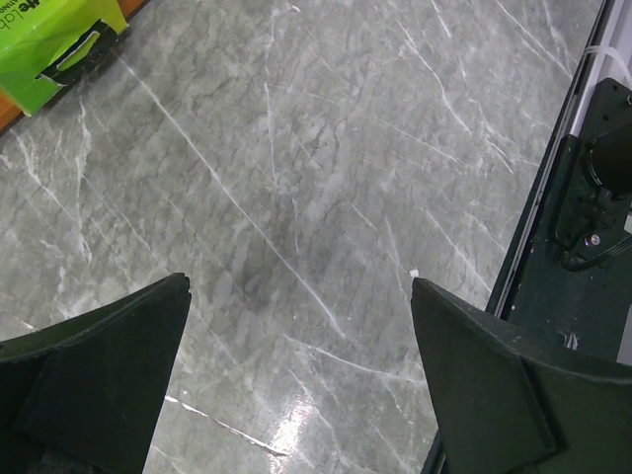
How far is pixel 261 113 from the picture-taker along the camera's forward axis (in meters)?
0.328

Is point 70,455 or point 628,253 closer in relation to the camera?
point 70,455

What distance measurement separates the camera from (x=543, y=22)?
413 mm

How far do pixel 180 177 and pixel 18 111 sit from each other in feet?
0.386

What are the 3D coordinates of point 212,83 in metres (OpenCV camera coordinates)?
(-0.086, -0.131, 0.323)

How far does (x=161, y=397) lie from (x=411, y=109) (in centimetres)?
32.3

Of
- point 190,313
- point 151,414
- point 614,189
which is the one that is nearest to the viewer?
point 151,414

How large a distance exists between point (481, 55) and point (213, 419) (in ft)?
1.354

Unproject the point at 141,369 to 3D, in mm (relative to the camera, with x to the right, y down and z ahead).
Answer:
(-49, 37, 109)

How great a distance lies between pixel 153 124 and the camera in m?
0.307

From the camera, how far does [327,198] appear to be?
1.071 ft

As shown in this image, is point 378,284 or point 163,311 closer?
point 163,311

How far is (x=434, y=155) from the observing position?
355 mm

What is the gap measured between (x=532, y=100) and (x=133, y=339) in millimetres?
430

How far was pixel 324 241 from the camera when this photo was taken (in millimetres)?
320

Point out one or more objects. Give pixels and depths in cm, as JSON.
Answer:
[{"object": "table", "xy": [297, 148], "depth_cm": 32.9}]

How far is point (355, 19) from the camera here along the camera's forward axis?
36.4cm

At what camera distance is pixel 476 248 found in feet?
1.141
